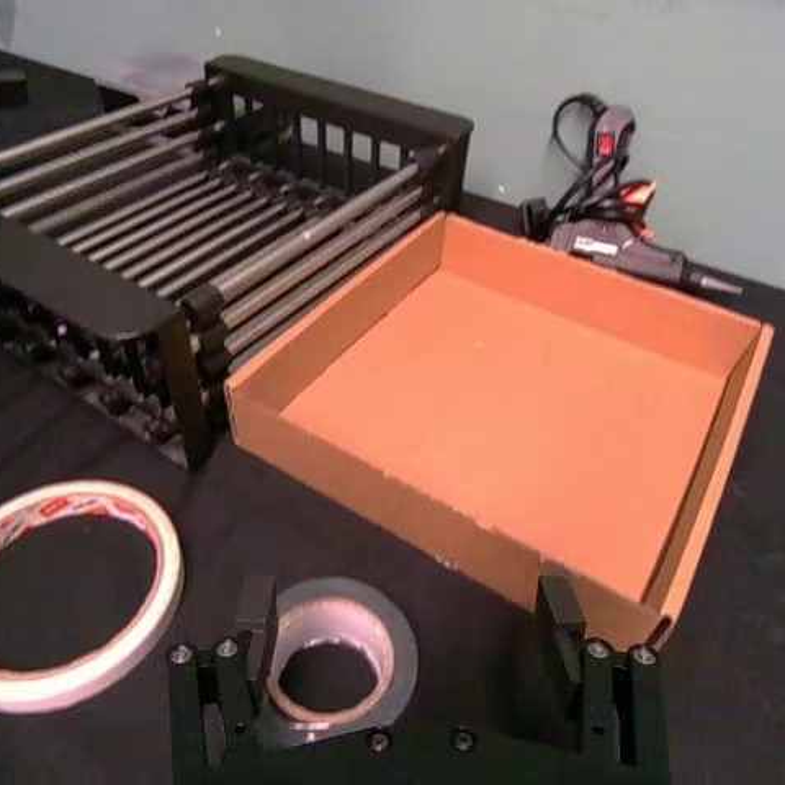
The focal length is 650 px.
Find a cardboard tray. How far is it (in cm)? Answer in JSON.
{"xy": [532, 409], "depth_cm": 33.8}
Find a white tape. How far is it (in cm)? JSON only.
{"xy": [56, 687], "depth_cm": 21.6}
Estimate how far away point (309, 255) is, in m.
0.320
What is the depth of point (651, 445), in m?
0.323
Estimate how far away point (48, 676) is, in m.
0.217
